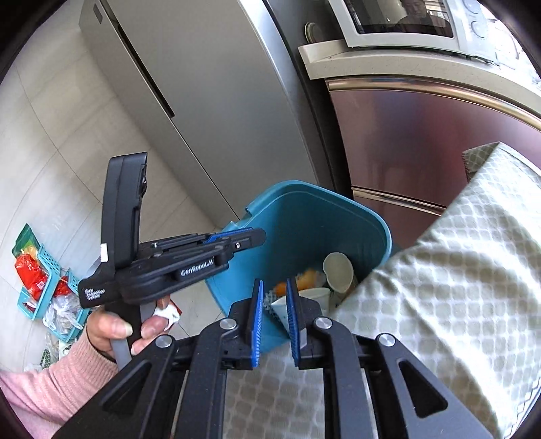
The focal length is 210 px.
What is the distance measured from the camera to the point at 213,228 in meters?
1.433

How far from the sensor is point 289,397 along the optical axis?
0.296 ft

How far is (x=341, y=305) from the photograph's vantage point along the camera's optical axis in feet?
0.390

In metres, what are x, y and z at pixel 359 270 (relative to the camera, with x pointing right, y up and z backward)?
(0.131, -0.054, -0.289)

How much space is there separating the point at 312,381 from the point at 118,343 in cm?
16.1

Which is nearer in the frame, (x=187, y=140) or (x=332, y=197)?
(x=332, y=197)

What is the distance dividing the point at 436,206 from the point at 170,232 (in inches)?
52.07

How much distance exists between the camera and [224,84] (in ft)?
1.277

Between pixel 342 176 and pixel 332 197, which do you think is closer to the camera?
pixel 332 197

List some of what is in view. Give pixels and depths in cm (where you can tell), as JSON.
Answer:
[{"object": "steel cabinet", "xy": [422, 141], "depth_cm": 32.5}, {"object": "microwave", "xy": [406, 24]}, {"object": "green patterned cloth", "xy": [440, 270], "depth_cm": 9.7}, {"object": "grey fridge", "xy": [203, 101], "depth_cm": 47.4}]

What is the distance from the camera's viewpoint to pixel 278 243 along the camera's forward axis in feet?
1.123

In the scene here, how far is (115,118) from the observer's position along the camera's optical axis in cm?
73.3

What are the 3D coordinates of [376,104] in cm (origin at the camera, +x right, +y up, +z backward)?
(21.9, 27.1, -33.0)

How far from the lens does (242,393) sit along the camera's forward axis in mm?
100

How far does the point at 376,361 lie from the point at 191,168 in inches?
38.83

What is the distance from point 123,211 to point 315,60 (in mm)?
464

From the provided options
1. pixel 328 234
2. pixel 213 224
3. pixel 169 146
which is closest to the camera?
pixel 328 234

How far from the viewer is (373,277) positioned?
0.120 m
